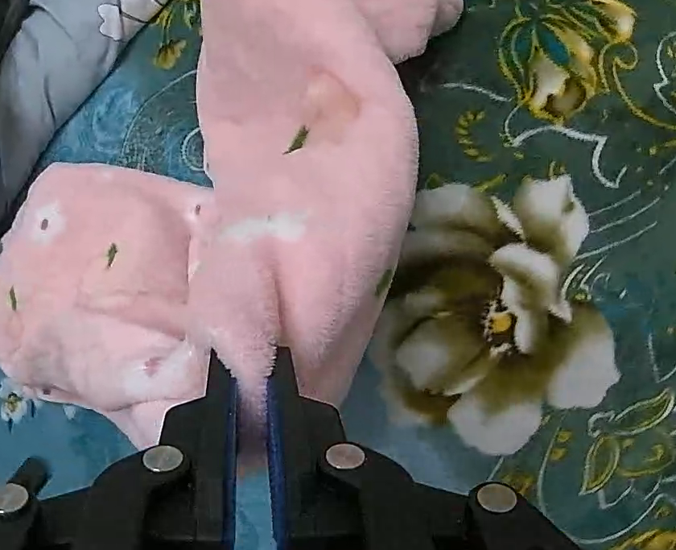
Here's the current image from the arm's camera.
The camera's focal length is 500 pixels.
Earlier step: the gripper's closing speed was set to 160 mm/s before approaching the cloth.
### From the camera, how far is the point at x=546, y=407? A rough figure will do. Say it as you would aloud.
Ten inches

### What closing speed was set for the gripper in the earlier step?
160 mm/s

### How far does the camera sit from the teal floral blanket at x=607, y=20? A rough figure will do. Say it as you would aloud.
Nine inches

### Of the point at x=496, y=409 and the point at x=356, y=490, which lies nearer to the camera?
The point at x=356, y=490

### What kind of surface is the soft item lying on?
It is lying on a teal and green fabric with a floral pattern.

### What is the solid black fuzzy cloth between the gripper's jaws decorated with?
The fuzzy cloth is actually pink, not black, and it has small white flowers and green leaf shapes on it.

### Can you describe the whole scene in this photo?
A black gripper reaches in from the bottom edge, with its jaws around part of a fluffy pink cloth. The cloth lies crumpled on a teal and green floral fabric with a large white and brown flower. Some grey fabric is visible in the upper left corner.

